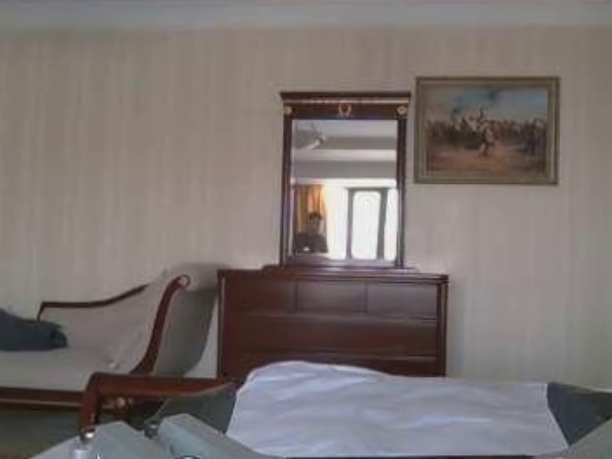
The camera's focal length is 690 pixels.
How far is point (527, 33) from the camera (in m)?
3.670
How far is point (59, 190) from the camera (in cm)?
386.6
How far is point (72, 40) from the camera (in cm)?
389.4
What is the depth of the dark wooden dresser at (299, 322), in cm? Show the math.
Actual size ~ 108.8 cm
Edges: (219, 322), (445, 322)
Apparent size = 445 - 219 = 226 px
Depth = focal length * actual size / apparent size = 690 * 108.8 / 226 = 332.2 cm
